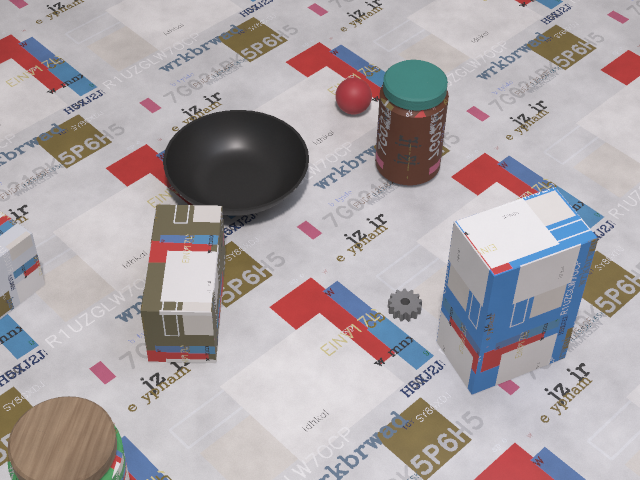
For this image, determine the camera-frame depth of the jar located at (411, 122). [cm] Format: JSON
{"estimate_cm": 115.0}

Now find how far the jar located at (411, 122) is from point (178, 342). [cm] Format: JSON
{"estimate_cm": 31.4}

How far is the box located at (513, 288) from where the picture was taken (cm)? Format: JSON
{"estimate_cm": 95.2}

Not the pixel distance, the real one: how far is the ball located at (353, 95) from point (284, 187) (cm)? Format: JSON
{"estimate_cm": 14.0}

